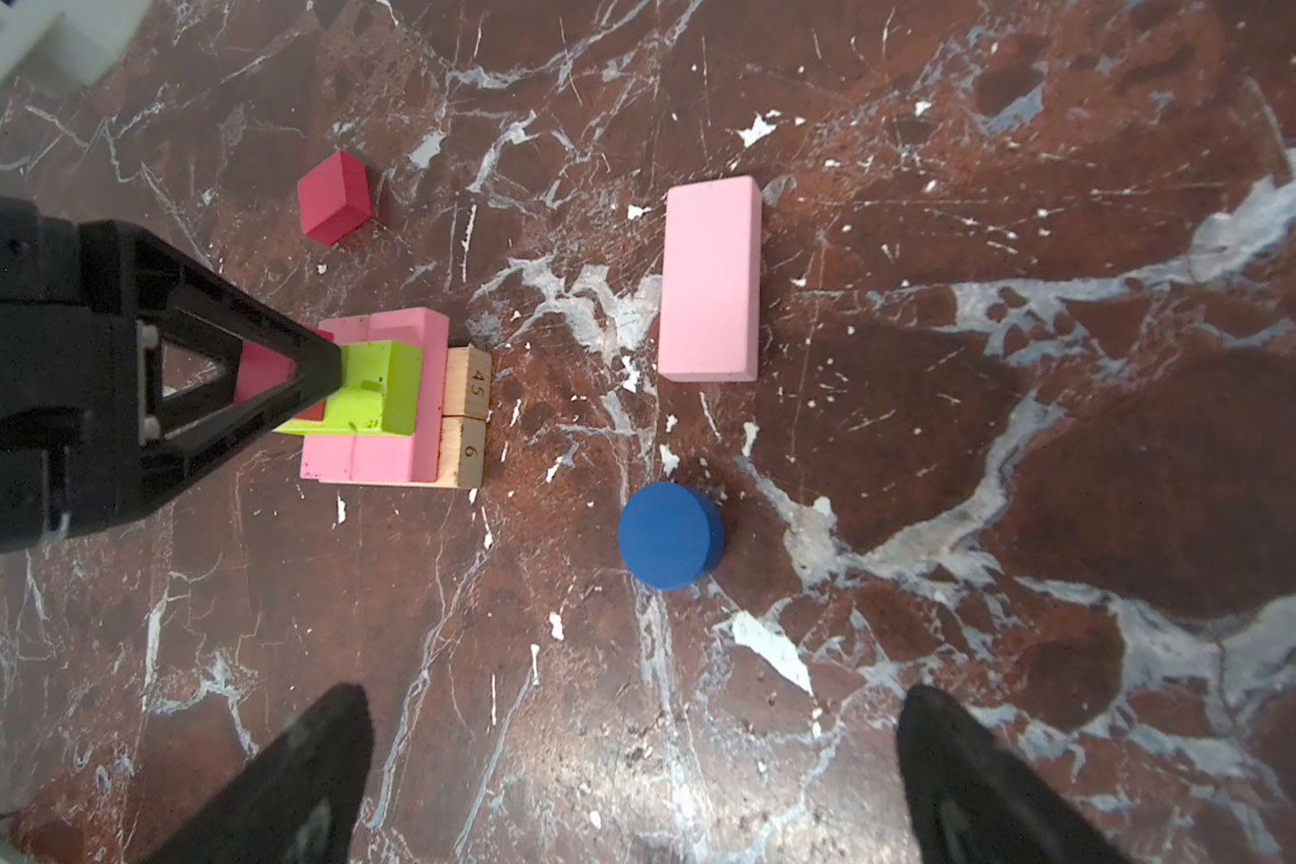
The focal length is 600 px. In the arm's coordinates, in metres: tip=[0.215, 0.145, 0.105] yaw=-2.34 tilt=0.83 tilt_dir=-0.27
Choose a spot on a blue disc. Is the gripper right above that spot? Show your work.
Blue disc: pixel (669, 524)
Going straight down, the gripper lands at: (771, 624)
Error right in the image ~ -0.026 m
Error up in the image ~ 0.028 m
Image right, in the arm's axes = (cos(yaw), sin(yaw)) = (cos(-2.34), sin(-2.34)) = (-0.696, -0.718)
Image up, in the arm's axes = (-sin(yaw), cos(yaw)) = (0.718, -0.696)
Move = error right * image right + error up * image up = -0.026 * (-0.696, -0.718) + 0.028 * (0.718, -0.696) = (0.038, -0.001) m
Goal = tip + move = (0.215, 0.145) + (0.038, -0.001) = (0.253, 0.144) m
Distance to move = sqrt(0.038**2 + (-0.001)**2) = 0.038 m
Lined up (within 0.02 m)? 0.038 >= 0.02, so no
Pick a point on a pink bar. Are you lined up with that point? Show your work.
Pink bar: pixel (711, 286)
Going straight down, the gripper lands at: (771, 624)
Error right in the image ~ -0.010 m
Error up in the image ~ 0.096 m
Image right, in the arm's axes = (cos(yaw), sin(yaw)) = (cos(-2.34), sin(-2.34)) = (-0.696, -0.718)
Image up, in the arm's axes = (-sin(yaw), cos(yaw)) = (0.718, -0.696)
Move = error right * image right + error up * image up = -0.010 * (-0.696, -0.718) + 0.096 * (0.718, -0.696) = (0.076, -0.060) m
Goal = tip + move = (0.215, 0.145) + (0.076, -0.060) = (0.291, 0.085) m
Distance to move = sqrt(0.076**2 + (-0.060)**2) = 0.097 m
Lined up (within 0.02 m)? 0.097 >= 0.02, so no
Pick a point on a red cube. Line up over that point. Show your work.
Red cube: pixel (338, 186)
Going straight down, the gripper lands at: (771, 624)
Error right in the image ~ -0.188 m
Error up in the image ~ 0.173 m
Image right, in the arm's axes = (cos(yaw), sin(yaw)) = (cos(-2.34), sin(-2.34)) = (-0.696, -0.718)
Image up, in the arm's axes = (-sin(yaw), cos(yaw)) = (0.718, -0.696)
Move = error right * image right + error up * image up = -0.188 * (-0.696, -0.718) + 0.173 * (0.718, -0.696) = (0.255, 0.015) m
Goal = tip + move = (0.215, 0.145) + (0.255, 0.015) = (0.470, 0.160) m
Distance to move = sqrt(0.255**2 + 0.015**2) = 0.255 m
Lined up already (within 0.02 m)? 0.255 >= 0.02, so no
